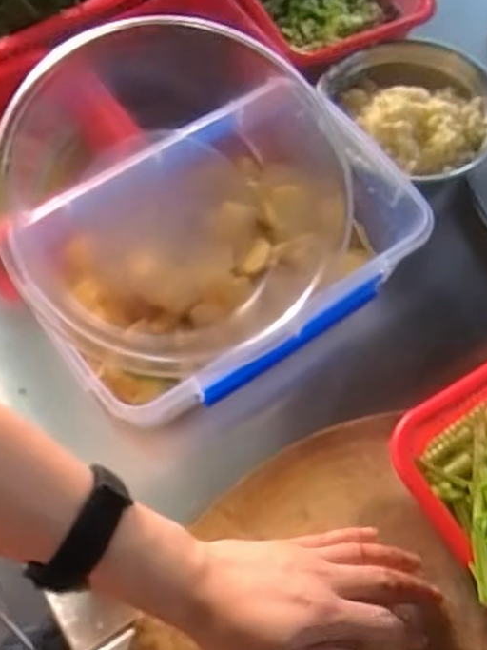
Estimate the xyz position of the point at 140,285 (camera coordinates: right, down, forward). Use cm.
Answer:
(-8.5, -3.2, 57.2)

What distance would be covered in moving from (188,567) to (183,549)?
0.010 m

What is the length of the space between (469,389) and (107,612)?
315mm

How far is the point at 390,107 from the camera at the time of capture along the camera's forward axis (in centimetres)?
69.2

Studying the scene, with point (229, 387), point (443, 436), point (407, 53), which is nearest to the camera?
point (443, 436)

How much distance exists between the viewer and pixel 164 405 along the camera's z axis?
508mm

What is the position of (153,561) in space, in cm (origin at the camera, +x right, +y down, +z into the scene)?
(-4.9, 12.8, 38.1)

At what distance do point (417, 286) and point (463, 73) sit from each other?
21.5 cm

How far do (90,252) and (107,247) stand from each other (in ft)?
0.047

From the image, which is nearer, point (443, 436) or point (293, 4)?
point (443, 436)

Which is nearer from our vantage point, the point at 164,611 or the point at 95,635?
the point at 164,611

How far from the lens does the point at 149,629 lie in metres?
0.458

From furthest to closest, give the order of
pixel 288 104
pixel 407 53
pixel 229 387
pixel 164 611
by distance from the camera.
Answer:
pixel 407 53
pixel 288 104
pixel 229 387
pixel 164 611

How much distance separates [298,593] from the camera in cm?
40.7

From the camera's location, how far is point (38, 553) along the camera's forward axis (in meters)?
0.365

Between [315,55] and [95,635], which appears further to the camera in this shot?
[315,55]

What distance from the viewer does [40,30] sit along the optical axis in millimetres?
642

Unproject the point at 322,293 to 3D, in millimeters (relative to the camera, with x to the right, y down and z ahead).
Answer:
(60, -24, 552)

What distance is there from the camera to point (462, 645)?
47.5 cm

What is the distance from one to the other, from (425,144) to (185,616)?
50.0 cm

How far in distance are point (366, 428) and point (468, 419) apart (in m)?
0.068

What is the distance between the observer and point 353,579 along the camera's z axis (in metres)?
0.431

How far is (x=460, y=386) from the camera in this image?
476 millimetres
